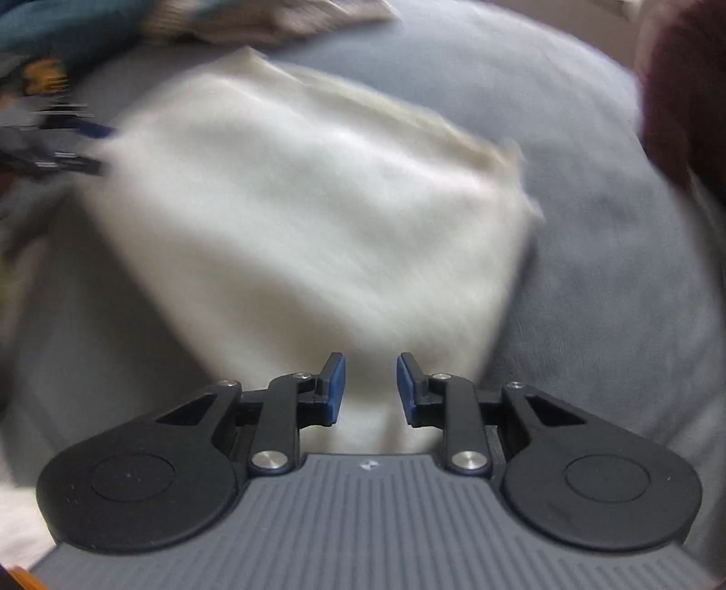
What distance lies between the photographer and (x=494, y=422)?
3.45 inches

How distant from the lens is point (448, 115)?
0.31 m

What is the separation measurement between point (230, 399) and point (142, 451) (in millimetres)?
31

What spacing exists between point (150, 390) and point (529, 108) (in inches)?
18.24

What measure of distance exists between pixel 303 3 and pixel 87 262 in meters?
0.49

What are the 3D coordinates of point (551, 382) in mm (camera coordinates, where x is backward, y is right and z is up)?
(-182, 112, -56)

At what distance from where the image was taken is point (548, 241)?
0.23m

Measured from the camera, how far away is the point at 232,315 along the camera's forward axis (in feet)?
0.49

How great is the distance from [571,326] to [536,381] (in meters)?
0.05

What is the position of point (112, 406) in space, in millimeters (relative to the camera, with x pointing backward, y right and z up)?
(-162, -165, -74)

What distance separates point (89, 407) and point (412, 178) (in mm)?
257

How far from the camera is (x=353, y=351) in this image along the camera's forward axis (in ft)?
0.46

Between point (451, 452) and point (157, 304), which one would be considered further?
point (157, 304)

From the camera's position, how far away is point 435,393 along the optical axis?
0.326 feet

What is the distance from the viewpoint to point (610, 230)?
0.805ft

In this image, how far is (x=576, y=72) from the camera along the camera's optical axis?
17.59 inches

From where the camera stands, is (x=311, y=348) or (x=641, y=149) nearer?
(x=311, y=348)

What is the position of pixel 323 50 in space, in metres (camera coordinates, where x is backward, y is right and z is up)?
(-0.391, -0.065, 0.342)

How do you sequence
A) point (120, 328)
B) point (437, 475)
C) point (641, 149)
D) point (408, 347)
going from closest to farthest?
point (437, 475), point (408, 347), point (120, 328), point (641, 149)

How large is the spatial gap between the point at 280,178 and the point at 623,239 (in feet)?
0.94

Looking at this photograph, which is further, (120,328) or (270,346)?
(120,328)

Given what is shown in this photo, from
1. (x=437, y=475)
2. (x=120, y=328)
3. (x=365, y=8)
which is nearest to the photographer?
(x=437, y=475)

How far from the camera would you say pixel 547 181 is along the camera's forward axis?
0.878 ft
